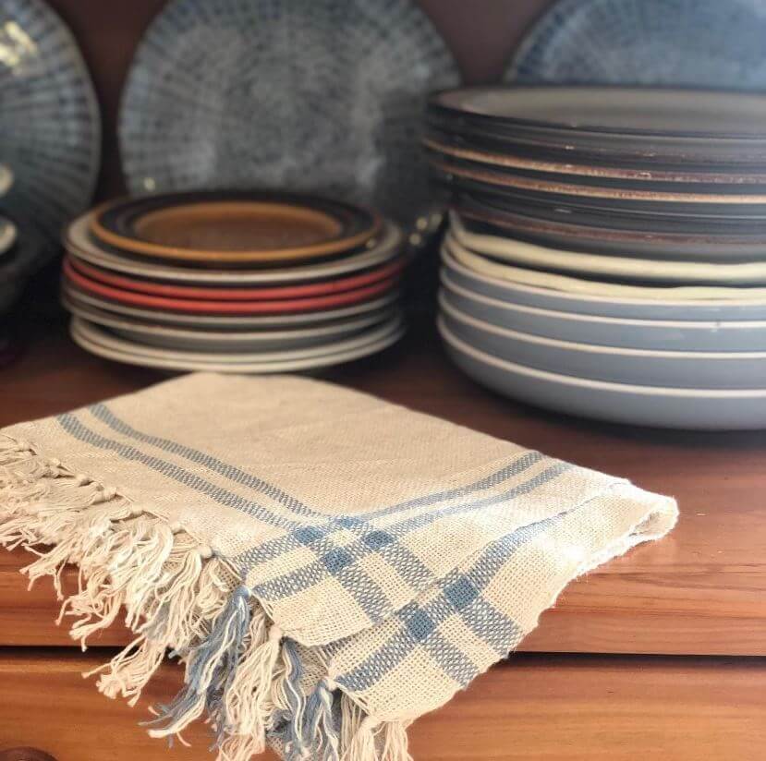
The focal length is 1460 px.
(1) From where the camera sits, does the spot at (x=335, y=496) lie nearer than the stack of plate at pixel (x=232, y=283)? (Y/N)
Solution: Y
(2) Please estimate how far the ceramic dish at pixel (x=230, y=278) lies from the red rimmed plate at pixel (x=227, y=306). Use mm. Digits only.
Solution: 17
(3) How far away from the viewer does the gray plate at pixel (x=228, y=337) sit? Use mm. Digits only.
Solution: 892
